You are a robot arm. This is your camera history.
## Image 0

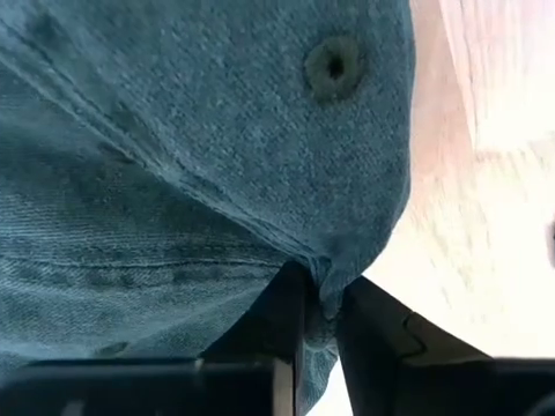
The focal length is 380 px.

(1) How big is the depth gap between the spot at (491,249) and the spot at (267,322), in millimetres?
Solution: Around 96 mm.
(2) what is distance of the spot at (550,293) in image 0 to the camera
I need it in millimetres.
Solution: Around 172 mm.
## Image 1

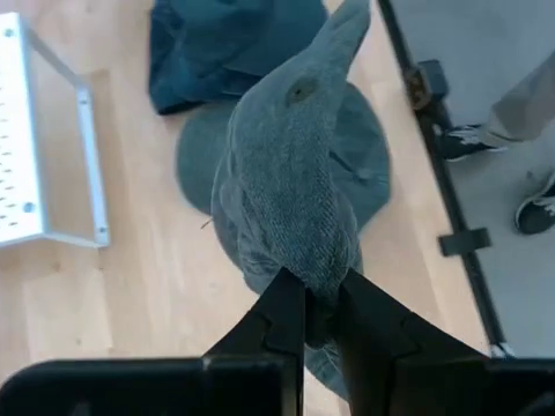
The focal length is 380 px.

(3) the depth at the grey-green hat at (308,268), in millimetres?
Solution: Around 93 mm.
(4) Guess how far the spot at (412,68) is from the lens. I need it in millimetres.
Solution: Around 459 mm.
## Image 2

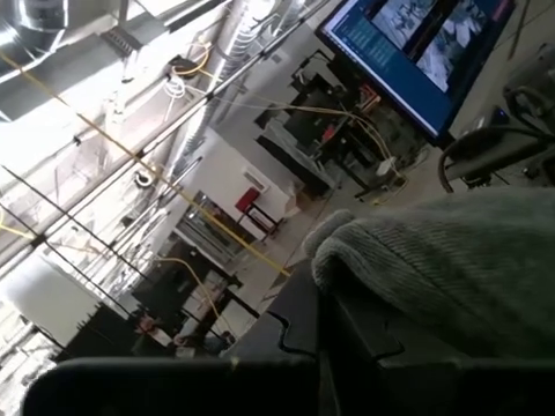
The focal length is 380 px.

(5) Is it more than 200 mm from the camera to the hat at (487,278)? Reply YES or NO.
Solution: NO.
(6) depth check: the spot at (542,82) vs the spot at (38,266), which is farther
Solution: The spot at (38,266).
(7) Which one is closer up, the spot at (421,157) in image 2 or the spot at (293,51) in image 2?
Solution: The spot at (421,157) in image 2.
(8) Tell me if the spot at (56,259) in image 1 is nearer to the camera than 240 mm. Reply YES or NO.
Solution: NO.
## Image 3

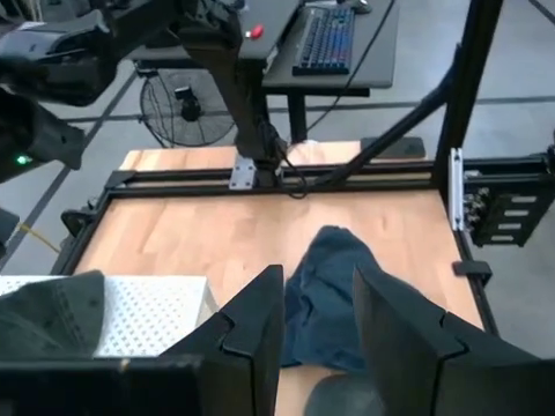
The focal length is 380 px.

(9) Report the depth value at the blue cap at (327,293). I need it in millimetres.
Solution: Around 495 mm.
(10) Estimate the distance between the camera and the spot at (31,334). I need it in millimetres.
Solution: Around 424 mm.
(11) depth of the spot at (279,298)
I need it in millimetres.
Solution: Around 88 mm.
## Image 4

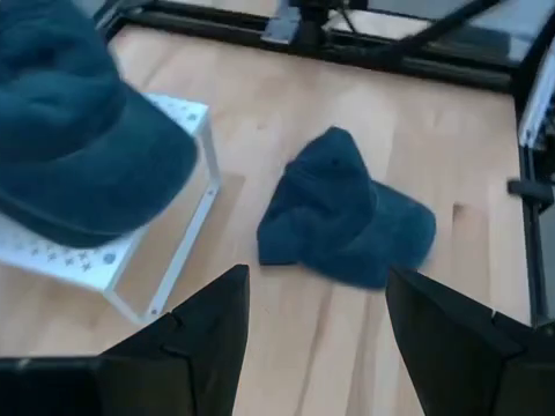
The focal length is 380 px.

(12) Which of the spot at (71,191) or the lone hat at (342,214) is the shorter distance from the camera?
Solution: The spot at (71,191).
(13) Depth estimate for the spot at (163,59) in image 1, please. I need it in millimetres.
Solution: Around 477 mm.
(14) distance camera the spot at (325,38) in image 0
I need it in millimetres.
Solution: Around 84 mm.
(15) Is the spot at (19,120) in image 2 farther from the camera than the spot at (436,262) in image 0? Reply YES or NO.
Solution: YES.
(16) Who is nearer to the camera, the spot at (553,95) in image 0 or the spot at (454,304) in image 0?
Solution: The spot at (553,95) in image 0.
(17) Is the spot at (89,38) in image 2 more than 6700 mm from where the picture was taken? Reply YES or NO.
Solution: NO.
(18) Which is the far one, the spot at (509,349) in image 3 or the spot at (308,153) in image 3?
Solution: The spot at (308,153) in image 3.
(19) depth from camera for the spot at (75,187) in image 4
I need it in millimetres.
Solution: Around 281 mm.
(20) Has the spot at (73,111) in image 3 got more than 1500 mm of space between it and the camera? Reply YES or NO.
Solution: YES.
